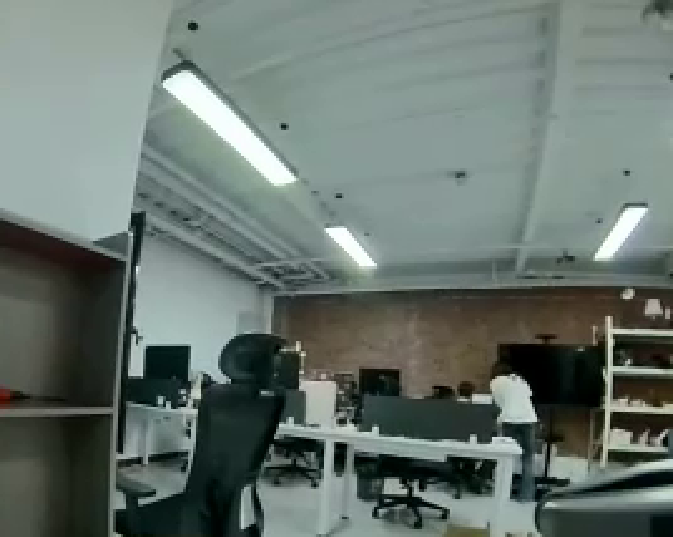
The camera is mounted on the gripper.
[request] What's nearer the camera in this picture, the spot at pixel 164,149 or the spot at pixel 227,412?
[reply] spot at pixel 227,412
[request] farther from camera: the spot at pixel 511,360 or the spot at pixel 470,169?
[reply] spot at pixel 511,360
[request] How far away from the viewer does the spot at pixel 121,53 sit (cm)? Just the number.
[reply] 81
